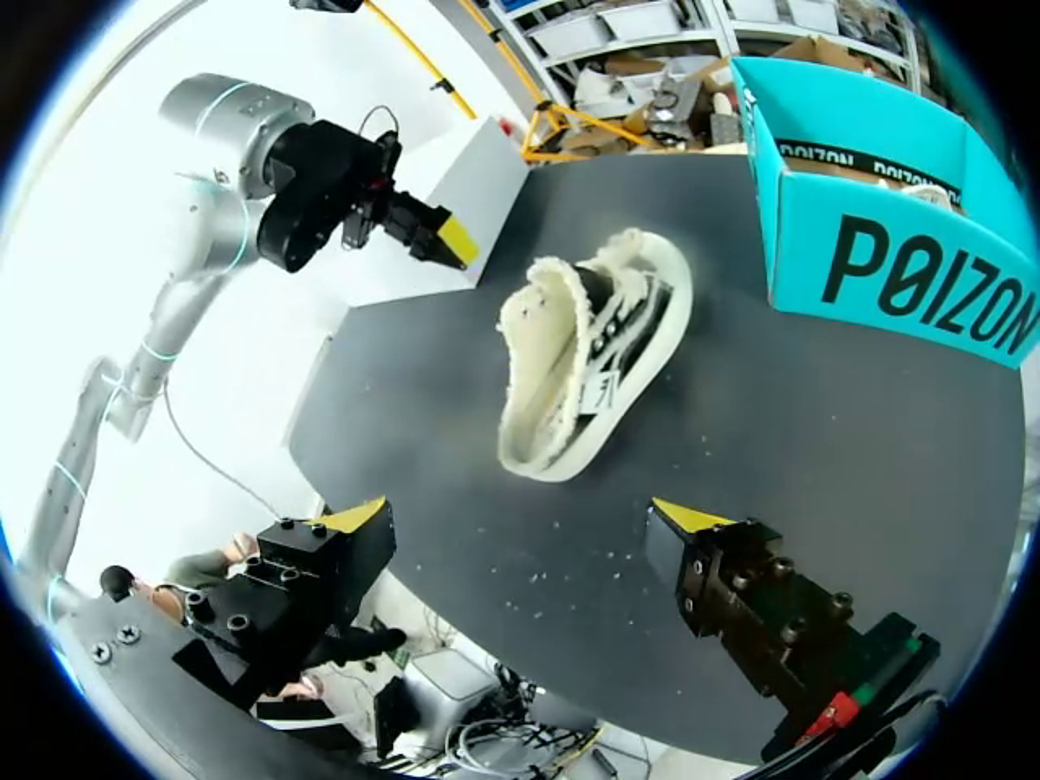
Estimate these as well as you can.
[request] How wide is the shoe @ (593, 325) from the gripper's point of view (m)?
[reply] It's about 0.137 metres across.
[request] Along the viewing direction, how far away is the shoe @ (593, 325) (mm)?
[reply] Around 238 millimetres.
